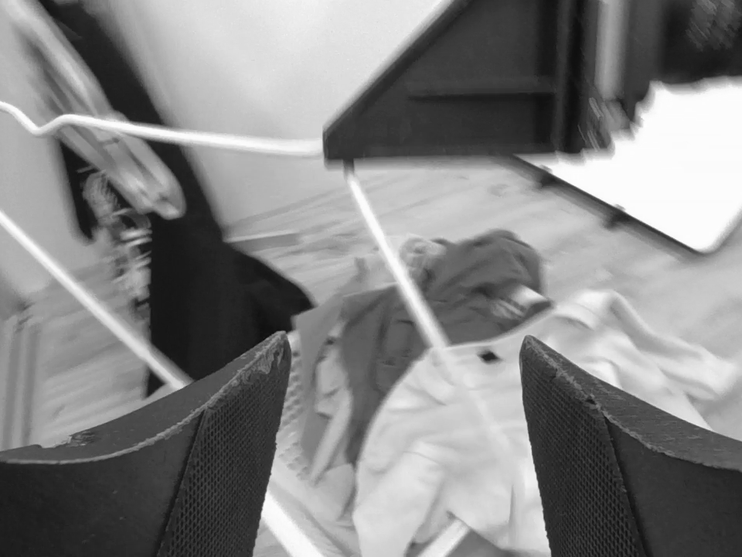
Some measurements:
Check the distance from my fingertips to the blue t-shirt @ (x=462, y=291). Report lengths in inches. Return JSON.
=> {"estimate_in": 16.3}
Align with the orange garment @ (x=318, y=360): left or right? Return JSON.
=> {"estimate": "left"}
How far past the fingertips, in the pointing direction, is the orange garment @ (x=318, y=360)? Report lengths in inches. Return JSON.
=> {"estimate_in": 8.1}
